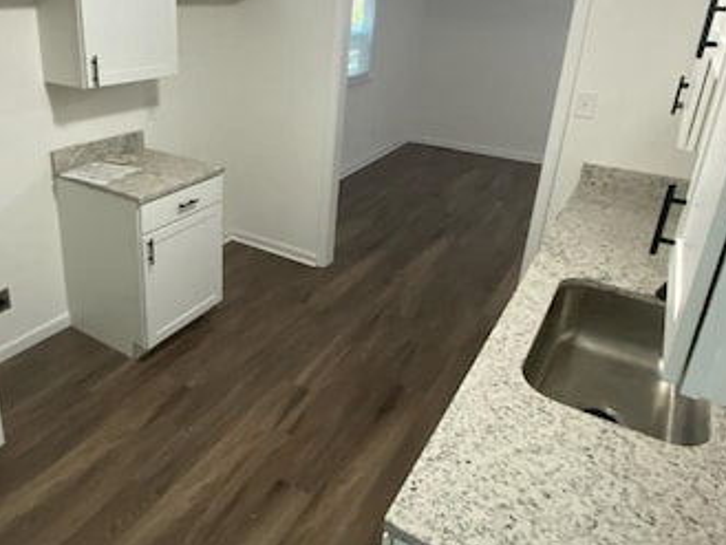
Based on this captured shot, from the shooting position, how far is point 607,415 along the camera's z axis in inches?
75.4

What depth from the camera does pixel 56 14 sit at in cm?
218

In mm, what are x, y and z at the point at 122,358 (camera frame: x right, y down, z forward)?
(-1226, 429, 2790)

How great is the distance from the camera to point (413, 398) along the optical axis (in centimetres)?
285

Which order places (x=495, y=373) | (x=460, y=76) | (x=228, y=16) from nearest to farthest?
(x=495, y=373) → (x=228, y=16) → (x=460, y=76)

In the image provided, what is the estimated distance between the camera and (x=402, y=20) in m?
5.85

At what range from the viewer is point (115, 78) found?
2374 millimetres

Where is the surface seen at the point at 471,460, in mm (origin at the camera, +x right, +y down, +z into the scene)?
(187, 350, 1242)

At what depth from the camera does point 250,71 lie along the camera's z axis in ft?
11.6

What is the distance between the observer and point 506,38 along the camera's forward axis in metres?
6.09

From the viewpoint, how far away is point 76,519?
1998 millimetres

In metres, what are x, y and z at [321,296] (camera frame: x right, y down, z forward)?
(-0.29, 0.13, 3.55)

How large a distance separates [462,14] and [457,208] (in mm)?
2444

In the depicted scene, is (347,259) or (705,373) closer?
(705,373)

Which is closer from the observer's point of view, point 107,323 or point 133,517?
point 133,517

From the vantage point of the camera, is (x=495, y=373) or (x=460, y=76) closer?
(x=495, y=373)

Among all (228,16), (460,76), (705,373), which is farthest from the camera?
(460,76)

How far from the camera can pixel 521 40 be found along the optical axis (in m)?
6.06

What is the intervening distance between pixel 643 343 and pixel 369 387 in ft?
3.98

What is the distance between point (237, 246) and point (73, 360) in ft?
5.13

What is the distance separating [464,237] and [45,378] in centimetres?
310

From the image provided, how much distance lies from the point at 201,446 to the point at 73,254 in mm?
1190

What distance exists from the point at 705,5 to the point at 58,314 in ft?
10.9
